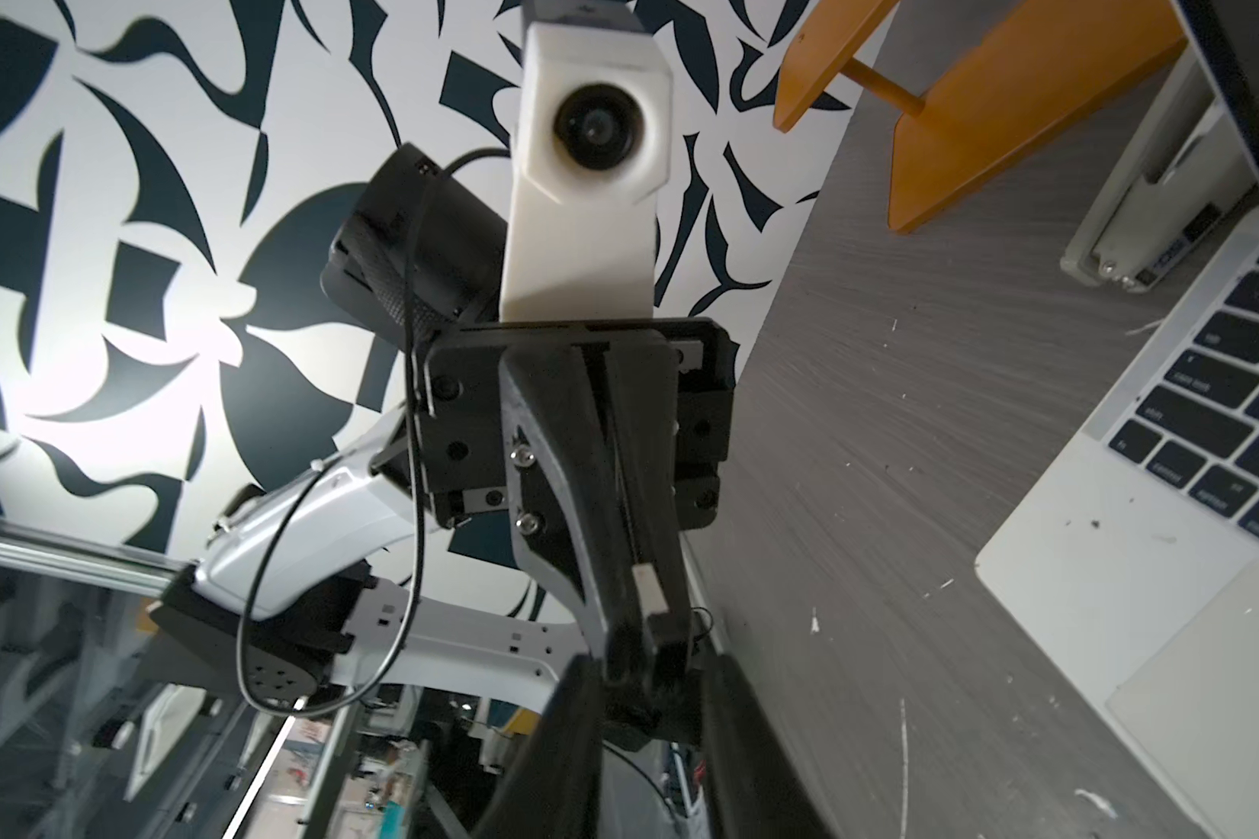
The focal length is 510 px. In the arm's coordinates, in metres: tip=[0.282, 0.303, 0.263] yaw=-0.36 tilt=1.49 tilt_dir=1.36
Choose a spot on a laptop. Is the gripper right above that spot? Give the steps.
Laptop: at (1203, 560)
Going straight down, the gripper lands at: (663, 677)
Gap right in the image ~ 0.033 m
Gap up in the image ~ 0.087 m
Image right, in the arm's axes = (cos(yaw), sin(yaw)) = (cos(-0.36), sin(-0.36)) = (0.936, -0.352)
Image up, in the arm's axes = (-sin(yaw), cos(yaw)) = (0.352, 0.936)
Move = gap right * image right + gap up * image up = 0.033 * (0.936, -0.352) + 0.087 * (0.352, 0.936) = (0.062, 0.070) m
New position = tip + move = (0.282, 0.303) + (0.062, 0.070) = (0.344, 0.373) m
Distance to move = sqrt(0.062**2 + 0.070**2) = 0.094 m
Lined up (within 0.02 m)? 0.094 >= 0.02, so no
